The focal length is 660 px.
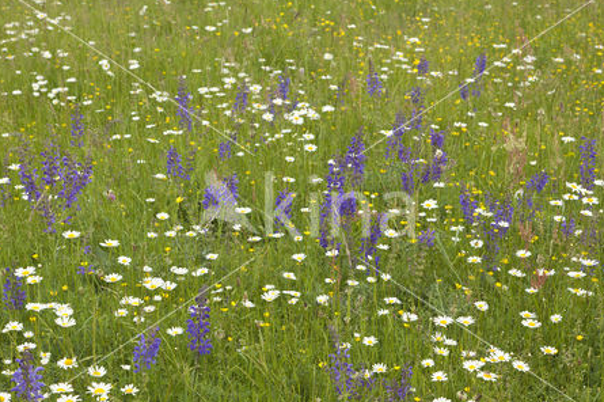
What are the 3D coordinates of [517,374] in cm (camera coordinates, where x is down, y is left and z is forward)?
(80, -100, 303)

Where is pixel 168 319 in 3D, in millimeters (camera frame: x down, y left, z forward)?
(597, 668, 3297)

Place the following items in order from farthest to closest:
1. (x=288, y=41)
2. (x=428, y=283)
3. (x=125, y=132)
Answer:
(x=288, y=41), (x=125, y=132), (x=428, y=283)

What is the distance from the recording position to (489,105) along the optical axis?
5819 millimetres

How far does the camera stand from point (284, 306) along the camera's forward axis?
3.50 metres

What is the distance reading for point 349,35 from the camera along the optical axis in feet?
23.7

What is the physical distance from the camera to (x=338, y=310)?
3.40 meters

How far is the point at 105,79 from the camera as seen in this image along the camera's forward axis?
20.1ft

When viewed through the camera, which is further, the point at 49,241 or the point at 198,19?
the point at 198,19

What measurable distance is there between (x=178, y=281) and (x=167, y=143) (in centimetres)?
176

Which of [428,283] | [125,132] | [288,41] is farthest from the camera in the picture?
[288,41]

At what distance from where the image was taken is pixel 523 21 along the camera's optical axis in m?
7.90

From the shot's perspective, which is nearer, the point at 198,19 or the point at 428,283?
the point at 428,283

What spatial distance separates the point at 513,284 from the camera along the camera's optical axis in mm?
3661

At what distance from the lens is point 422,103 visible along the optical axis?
5703mm

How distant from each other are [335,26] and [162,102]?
2.73m

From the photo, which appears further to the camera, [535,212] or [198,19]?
[198,19]

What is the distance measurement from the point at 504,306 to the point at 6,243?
2837mm

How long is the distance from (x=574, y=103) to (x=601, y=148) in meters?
1.14

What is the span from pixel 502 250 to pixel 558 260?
0.33 metres

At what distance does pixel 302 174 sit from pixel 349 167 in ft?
1.73

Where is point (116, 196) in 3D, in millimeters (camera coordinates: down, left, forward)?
(-31, 1236, 4373)

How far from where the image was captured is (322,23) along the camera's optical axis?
293 inches
